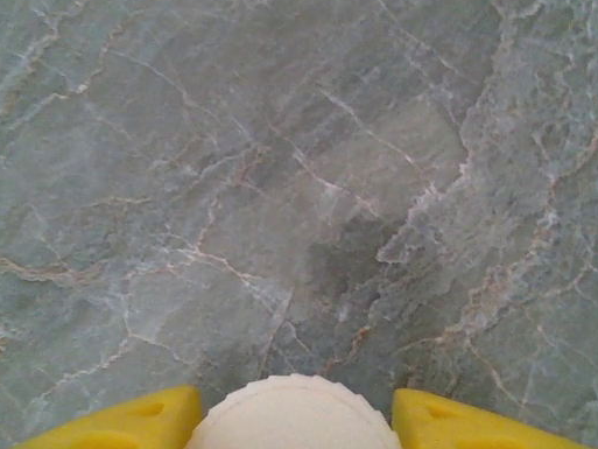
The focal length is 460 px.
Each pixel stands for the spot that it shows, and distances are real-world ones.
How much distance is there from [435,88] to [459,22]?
0.016m

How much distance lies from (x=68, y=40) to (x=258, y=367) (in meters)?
0.094

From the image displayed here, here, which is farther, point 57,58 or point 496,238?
point 57,58

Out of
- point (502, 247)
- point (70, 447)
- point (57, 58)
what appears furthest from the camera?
point (57, 58)

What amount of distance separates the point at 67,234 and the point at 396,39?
90 mm

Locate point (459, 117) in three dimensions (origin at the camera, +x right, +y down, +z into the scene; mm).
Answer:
(35, -23, 99)

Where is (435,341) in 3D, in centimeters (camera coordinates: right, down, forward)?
(2.9, 2.5, 9.5)

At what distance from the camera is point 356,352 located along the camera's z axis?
0.098 meters

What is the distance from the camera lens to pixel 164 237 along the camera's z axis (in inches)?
4.21

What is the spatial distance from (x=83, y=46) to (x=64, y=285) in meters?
0.060

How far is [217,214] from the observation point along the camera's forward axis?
0.346 ft

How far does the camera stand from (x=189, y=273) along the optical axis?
105 mm

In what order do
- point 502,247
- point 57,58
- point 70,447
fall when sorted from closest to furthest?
point 70,447 → point 502,247 → point 57,58

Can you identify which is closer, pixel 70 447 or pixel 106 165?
pixel 70 447

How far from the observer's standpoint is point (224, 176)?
10.6cm

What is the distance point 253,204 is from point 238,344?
32 mm

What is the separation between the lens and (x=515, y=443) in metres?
0.069

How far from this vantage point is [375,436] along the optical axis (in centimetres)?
7.4

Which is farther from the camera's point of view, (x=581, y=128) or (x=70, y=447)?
(x=581, y=128)

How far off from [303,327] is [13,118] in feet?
0.297

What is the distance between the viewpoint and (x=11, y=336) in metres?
0.111

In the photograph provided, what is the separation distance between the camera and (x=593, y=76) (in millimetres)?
96

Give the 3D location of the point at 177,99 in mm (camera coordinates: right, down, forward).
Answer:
(-29, -30, 110)
